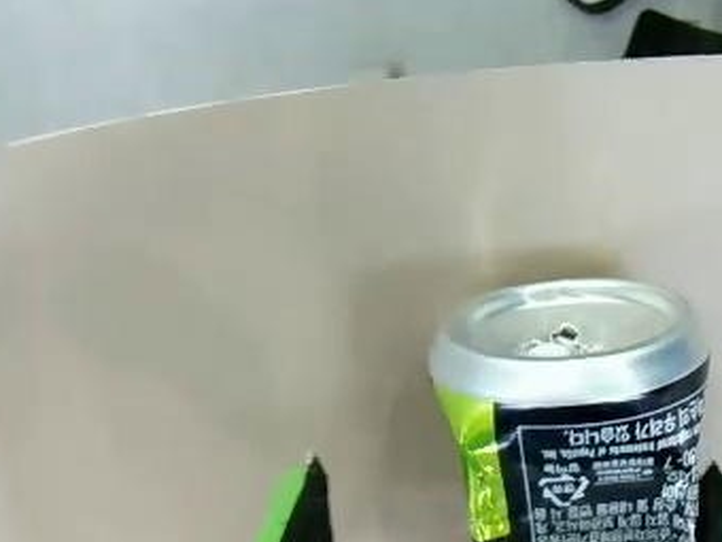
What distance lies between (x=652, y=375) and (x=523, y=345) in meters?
0.022

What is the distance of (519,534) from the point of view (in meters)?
0.125

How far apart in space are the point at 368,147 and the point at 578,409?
6.9 centimetres

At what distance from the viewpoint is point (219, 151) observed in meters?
0.156

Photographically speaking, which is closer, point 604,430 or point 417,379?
point 604,430

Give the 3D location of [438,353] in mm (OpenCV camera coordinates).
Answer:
(13, 14, 130)

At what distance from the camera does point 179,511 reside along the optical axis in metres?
0.176

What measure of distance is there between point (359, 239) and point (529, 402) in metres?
0.057

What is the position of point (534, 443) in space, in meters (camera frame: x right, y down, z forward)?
(0.027, 0.027, 0.119)

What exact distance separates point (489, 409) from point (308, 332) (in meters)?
0.055

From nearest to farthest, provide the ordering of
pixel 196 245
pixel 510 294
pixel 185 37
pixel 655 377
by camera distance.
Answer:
pixel 655 377
pixel 510 294
pixel 196 245
pixel 185 37

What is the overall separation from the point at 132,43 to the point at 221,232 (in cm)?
89.4

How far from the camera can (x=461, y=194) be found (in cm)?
15.6

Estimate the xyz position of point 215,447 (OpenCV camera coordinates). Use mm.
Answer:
(-34, 40, 171)

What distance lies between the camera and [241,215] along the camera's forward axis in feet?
0.520

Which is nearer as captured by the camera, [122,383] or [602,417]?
[602,417]

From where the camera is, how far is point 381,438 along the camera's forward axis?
16.9 cm

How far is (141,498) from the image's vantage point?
0.575 feet

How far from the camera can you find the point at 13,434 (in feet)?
0.566

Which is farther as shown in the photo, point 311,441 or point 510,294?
point 311,441

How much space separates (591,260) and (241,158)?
76mm

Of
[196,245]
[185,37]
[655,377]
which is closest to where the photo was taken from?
[655,377]

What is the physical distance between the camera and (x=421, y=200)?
0.514ft
